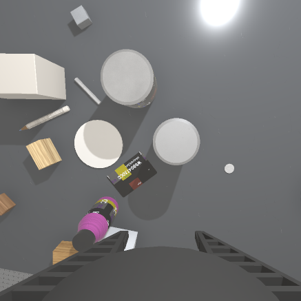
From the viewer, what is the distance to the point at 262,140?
0.43m

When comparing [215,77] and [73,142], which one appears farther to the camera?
[73,142]

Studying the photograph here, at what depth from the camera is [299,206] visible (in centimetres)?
44.1

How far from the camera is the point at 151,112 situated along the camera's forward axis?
439mm

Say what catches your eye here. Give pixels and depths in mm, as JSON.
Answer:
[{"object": "coin", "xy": [229, 168], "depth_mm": 439}, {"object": "block", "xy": [43, 153], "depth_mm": 424}, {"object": "bottle", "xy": [95, 223], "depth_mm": 364}, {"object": "can", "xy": [175, 141], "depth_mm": 321}, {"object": "coaster", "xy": [99, 144], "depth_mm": 451}, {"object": "card", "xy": [131, 174], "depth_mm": 457}]

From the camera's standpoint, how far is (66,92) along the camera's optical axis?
44.7 cm

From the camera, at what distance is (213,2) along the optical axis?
406 millimetres

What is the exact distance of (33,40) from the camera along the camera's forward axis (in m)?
0.44

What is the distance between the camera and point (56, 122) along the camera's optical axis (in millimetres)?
456

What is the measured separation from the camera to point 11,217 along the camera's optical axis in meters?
0.49

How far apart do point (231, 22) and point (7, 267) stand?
25.84 inches

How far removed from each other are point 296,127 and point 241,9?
0.23m

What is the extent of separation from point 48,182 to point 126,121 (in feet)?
0.65

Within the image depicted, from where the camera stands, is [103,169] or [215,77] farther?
[103,169]

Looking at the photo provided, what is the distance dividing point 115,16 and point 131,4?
1.32 inches

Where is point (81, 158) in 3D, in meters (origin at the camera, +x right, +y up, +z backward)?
(-0.131, -0.015, -0.457)

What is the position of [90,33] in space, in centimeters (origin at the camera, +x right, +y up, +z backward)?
(-10.5, 20.5, -42.9)
